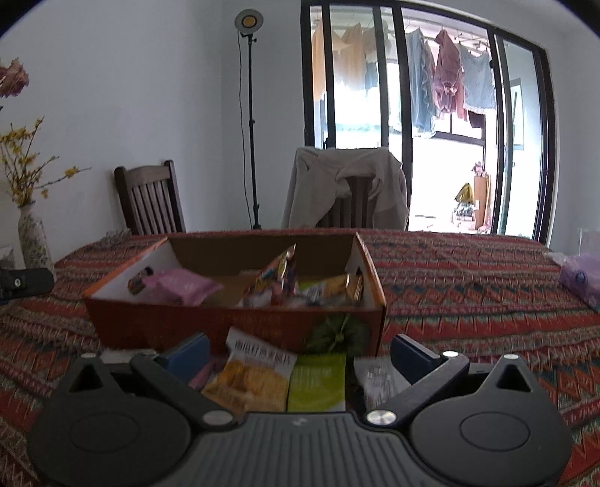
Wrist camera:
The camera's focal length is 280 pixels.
Q1. Point to an open orange cardboard box. If it isn't there, say "missing".
A1. (240, 330)

Q2. Find the distance between the green pack at (319, 382) and the camera. Use millimetres. Digits only. If it isn't there, say "missing".
A2. 214

Q3. Along the viewing direction, how far away is the yellow chips pack at (251, 378)? Use millimetres. Digits only. If it isn't there, say "missing".
A3. 193

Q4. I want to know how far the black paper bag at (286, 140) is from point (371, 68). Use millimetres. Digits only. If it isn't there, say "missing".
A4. missing

